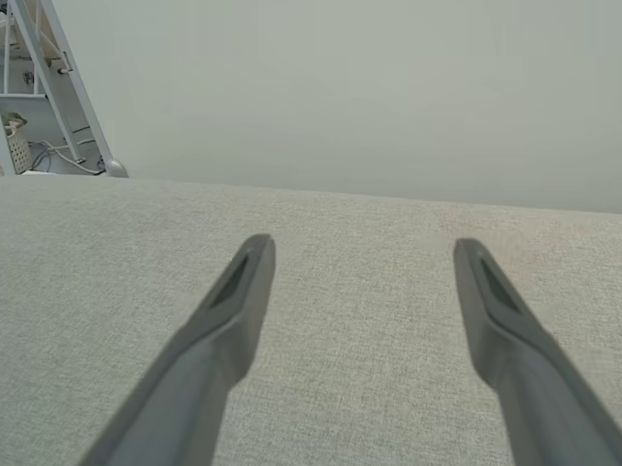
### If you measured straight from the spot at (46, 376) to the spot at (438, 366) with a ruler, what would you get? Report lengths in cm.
Around 25.7 cm, point to point.

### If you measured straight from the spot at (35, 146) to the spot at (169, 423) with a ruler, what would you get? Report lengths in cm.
Around 201.7 cm, point to point.

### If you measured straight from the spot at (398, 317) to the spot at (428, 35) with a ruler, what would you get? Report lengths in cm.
Around 38.8 cm, point to point.

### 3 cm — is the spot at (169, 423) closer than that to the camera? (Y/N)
N

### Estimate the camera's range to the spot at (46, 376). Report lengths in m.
It's about 0.314 m away.

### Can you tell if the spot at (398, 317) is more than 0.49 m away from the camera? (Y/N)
N

